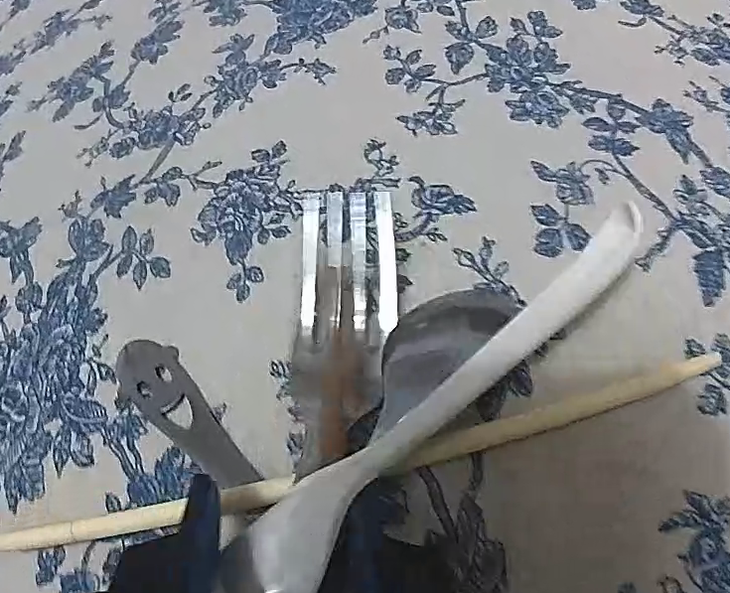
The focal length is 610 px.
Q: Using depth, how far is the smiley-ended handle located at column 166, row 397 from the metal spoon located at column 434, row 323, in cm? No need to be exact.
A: Approximately 7 cm.
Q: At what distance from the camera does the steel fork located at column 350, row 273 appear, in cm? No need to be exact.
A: It's about 17 cm away.
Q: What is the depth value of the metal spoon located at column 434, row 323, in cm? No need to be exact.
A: Looks like 15 cm.
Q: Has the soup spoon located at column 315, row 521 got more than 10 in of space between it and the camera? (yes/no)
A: no
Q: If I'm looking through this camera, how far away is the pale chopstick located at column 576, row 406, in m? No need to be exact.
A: Maybe 0.14 m.
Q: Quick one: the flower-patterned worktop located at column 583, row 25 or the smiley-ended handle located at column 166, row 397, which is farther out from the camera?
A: Farther: the flower-patterned worktop
